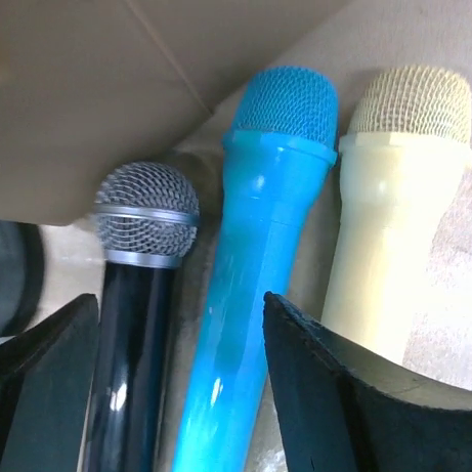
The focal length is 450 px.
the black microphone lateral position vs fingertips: Left by 1.4 cm
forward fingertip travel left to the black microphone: 6.7 cm
